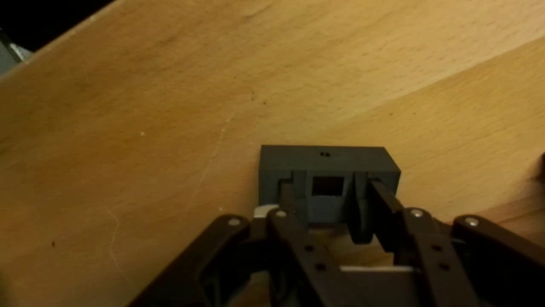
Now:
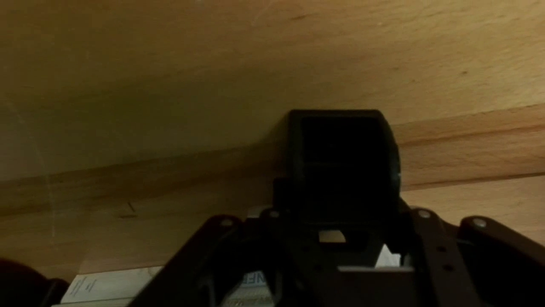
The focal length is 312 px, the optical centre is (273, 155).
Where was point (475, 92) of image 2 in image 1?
hidden
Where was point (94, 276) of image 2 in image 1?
out of view
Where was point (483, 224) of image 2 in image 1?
on the gripper
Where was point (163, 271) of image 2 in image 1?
on the gripper
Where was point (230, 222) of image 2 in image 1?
on the gripper
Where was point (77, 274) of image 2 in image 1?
out of view
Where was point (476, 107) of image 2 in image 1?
hidden
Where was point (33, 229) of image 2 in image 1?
out of view
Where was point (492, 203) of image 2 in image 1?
hidden
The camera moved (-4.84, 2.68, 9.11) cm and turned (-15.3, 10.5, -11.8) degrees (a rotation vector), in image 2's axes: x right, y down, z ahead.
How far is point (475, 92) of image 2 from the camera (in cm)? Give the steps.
In image 1: hidden, so can't triangulate
Estimated depth ≈ 14.2 cm
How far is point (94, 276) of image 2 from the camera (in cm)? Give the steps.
In image 1: out of view, so can't triangulate
Estimated depth ≈ 24.1 cm
